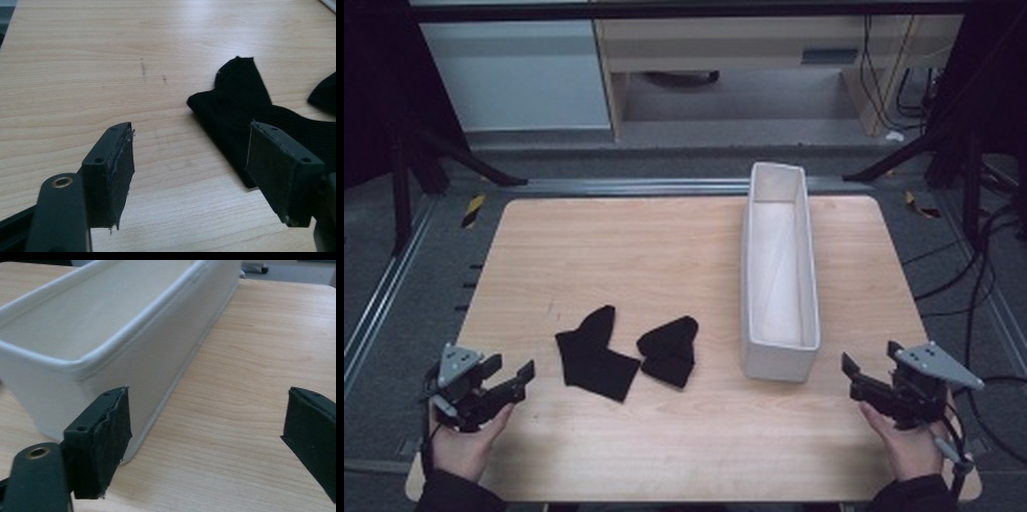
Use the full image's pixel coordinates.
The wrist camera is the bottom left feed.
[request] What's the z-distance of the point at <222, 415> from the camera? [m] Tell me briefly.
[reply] The distance from the camera to the point at <222, 415> is 0.213 metres.
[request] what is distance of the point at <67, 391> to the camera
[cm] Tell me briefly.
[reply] Seen from the camera, the point at <67, 391> lies at a depth of 13.9 centimetres.
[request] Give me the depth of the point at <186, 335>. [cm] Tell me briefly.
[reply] In camera coordinates, the point at <186, 335> has a depth of 23.9 centimetres.
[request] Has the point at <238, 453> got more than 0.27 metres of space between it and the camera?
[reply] No.
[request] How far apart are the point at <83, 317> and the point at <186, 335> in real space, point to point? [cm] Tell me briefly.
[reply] Straight-line distance, the point at <83, 317> to the point at <186, 335>: 10.8 centimetres.
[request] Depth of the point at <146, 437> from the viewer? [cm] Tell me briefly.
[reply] In camera coordinates, the point at <146, 437> has a depth of 20.5 centimetres.
